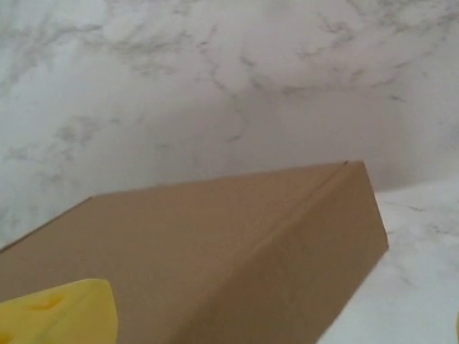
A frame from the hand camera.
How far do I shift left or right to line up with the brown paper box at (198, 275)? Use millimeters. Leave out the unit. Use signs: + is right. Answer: -32
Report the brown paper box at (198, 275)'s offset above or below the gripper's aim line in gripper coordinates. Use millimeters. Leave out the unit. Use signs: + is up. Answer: -52
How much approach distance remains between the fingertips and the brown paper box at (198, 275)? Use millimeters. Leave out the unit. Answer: 65
